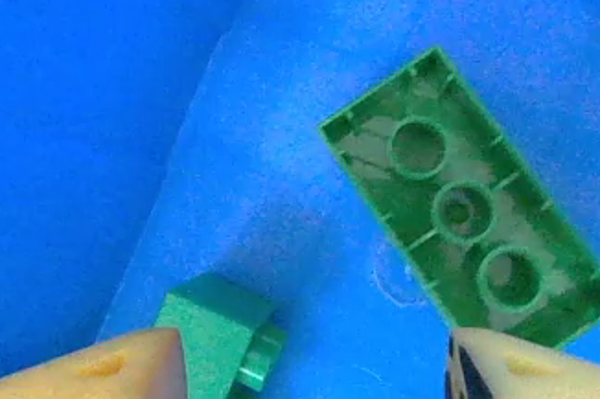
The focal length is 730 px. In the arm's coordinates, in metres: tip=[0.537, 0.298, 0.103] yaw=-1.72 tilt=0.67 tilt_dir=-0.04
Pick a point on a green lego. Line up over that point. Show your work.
Green lego: at (472, 219)
Spot straight below the gripper: (341, 311)
Gap right in the image ≈ 0.028 m
Gap up in the image ≈ 0.019 m
Image right, in the arm's axes = (cos(yaw), sin(yaw)) = (cos(-1.72), sin(-1.72)) = (-0.149, -0.989)
Image up, in the arm's axes = (-sin(yaw), cos(yaw)) = (0.989, -0.149)
Move = gap right × image right + gap up × image up = 0.028 × (-0.149, -0.989) + 0.019 × (0.989, -0.149) = (0.015, -0.031) m
New position = tip + move = (0.537, 0.298) + (0.015, -0.031) = (0.552, 0.267) m
Length of the move = √(0.015² + (-0.031)²) = 0.034 m
Lined up already (within 0.02 m)? 0.034 ≥ 0.02, so no
